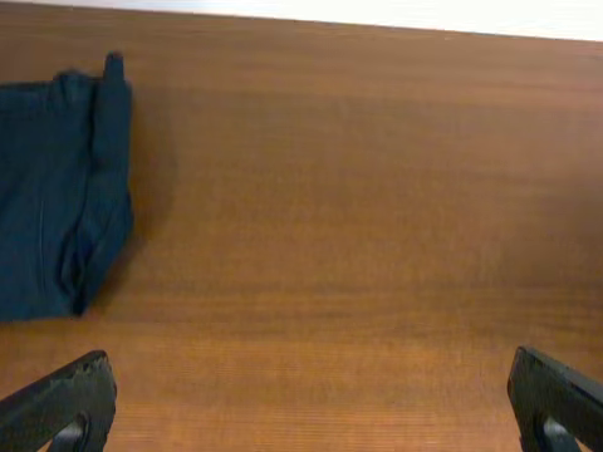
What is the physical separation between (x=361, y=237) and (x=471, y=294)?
10.2 cm

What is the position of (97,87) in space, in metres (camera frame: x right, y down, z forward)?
(-0.199, -0.135, 0.403)

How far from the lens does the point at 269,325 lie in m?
0.309

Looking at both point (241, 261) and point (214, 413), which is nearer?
point (214, 413)

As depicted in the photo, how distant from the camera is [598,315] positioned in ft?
1.058

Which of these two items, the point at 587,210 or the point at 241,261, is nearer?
the point at 241,261

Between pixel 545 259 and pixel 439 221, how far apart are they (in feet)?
0.321

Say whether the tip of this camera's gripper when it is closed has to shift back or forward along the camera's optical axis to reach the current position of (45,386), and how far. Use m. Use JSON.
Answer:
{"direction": "back", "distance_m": 0.020}

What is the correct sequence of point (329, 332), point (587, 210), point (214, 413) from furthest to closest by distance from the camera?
point (587, 210), point (329, 332), point (214, 413)

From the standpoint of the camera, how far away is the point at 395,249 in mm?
351

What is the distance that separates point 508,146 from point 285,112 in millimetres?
242

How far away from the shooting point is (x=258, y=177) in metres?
0.390

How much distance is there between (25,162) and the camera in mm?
350

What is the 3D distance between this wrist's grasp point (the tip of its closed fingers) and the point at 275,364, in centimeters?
20.9

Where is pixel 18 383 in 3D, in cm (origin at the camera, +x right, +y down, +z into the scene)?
(-19.1, 10.6, 27.9)

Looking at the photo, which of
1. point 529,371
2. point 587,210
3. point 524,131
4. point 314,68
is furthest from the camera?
point 314,68

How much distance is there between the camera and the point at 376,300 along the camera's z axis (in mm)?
323

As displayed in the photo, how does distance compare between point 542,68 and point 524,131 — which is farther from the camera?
point 542,68

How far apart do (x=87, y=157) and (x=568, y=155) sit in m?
0.476

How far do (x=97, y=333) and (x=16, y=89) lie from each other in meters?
0.290

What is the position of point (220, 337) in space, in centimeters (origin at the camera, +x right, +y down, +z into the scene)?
(-5.9, 8.2, 30.2)

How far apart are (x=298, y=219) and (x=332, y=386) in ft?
0.476

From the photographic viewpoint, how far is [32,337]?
0.974 ft

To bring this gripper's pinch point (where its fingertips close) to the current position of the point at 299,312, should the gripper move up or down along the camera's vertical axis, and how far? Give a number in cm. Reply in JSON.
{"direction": "down", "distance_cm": 3.2}

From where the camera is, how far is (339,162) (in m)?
0.406

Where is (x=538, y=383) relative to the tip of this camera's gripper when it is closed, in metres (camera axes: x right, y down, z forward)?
(0.047, -0.001, -0.013)

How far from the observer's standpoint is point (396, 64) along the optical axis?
0.501 metres
